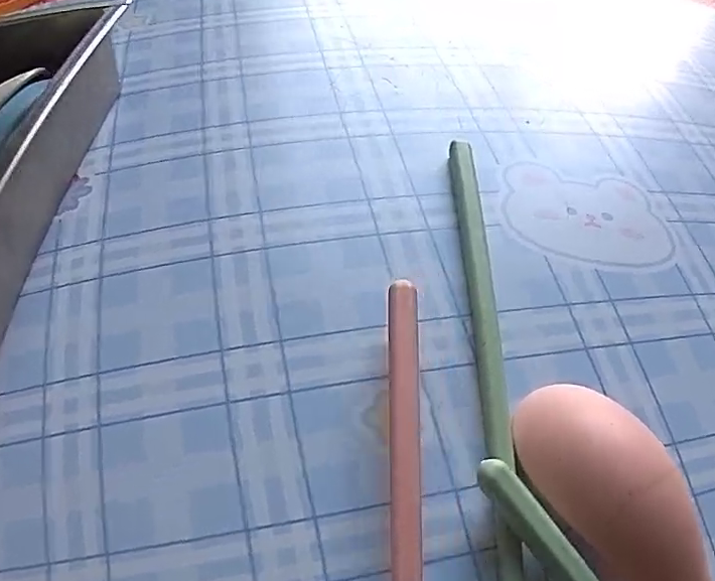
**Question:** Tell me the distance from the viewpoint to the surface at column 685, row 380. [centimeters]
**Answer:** 16.9 cm

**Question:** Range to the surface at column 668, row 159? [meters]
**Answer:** 0.238 m

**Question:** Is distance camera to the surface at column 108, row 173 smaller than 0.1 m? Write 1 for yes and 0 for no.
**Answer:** 0

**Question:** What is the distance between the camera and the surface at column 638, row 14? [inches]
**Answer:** 13.4 in

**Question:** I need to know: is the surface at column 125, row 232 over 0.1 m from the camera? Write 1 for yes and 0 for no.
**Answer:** 1

